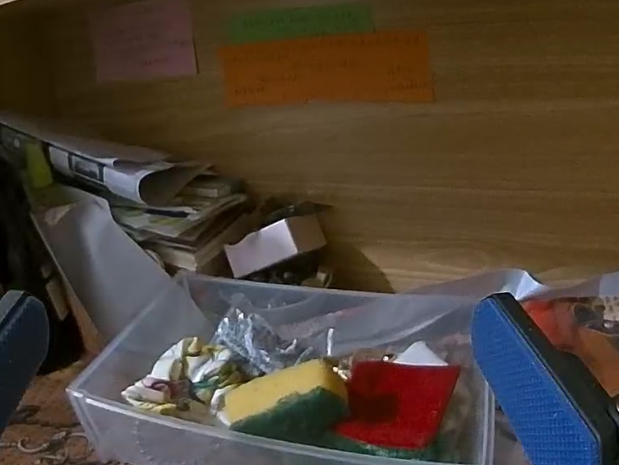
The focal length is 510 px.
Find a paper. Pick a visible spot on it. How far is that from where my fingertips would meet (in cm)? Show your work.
Where the fingertips would meet: at (262, 298), depth ≈ 12.9 cm
Paper: at (369, 67), depth ≈ 43.1 cm
Forward = object depth - fingertip depth = 43.1 - 12.9 = 30.2 cm
Right of the fingertips ≈ 9.5 cm
Down from the fingertips ≈ -11.6 cm
Total distance = √(forward² + right² + down²) = √(30.2² + 9.5² + (-11.6)²) = 33.7 cm
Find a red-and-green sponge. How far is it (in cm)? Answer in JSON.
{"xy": [396, 402], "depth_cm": 26.3}
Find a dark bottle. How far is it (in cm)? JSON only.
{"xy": [8, 257], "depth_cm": 41.0}
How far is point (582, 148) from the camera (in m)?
0.360
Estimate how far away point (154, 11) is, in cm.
51.8
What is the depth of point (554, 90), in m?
0.359
